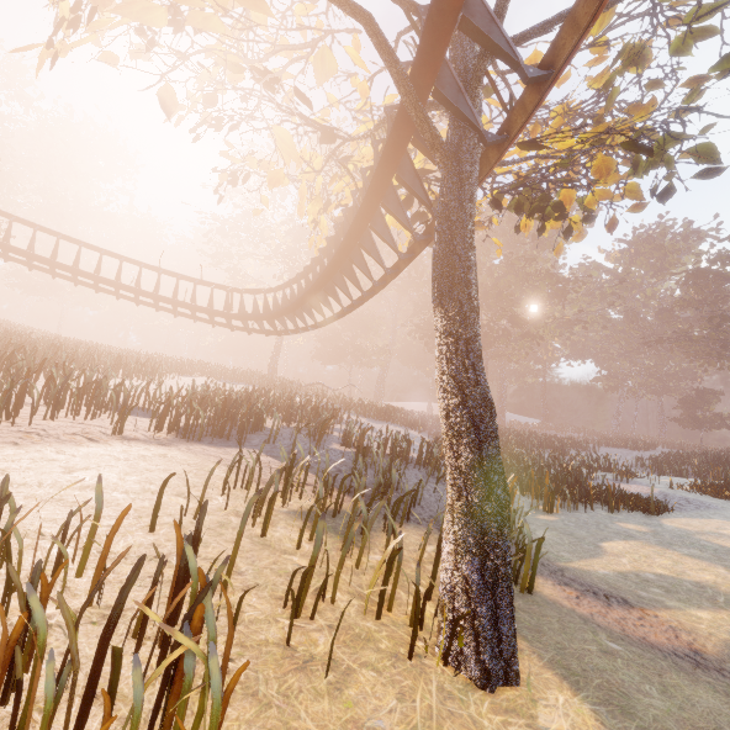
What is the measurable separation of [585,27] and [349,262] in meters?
7.92

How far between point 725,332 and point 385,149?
157ft

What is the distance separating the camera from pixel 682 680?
478 centimetres

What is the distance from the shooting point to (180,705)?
2.40 m

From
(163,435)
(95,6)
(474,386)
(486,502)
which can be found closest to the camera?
(486,502)

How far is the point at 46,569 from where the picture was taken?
417 cm

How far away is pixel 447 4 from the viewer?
411 centimetres

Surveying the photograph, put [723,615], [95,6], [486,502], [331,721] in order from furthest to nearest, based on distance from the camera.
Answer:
[723,615]
[95,6]
[486,502]
[331,721]

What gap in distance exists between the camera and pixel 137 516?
5730mm

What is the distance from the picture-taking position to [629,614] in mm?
6241

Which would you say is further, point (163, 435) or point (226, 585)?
point (163, 435)

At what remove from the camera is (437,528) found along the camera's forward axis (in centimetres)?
825

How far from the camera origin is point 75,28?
17.1 ft

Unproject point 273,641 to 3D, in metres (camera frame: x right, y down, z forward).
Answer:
(-0.89, 2.69, 3.92)

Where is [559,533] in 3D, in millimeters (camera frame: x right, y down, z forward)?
(5136, 4433, 10522)

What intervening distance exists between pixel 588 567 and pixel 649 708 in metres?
4.28

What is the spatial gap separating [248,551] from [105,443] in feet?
16.1

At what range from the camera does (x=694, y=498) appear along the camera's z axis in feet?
55.3

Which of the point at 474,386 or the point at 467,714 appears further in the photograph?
the point at 474,386

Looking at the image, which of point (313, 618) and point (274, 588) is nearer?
point (313, 618)

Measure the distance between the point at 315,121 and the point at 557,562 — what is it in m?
10.5

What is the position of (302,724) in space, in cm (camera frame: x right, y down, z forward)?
(-48, 275, 310)

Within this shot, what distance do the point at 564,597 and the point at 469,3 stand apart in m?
8.31
